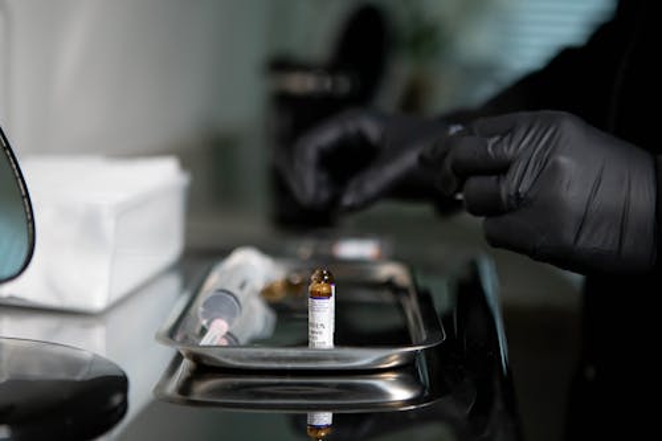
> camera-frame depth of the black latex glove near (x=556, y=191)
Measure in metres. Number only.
0.776
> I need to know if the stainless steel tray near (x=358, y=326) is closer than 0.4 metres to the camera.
No.
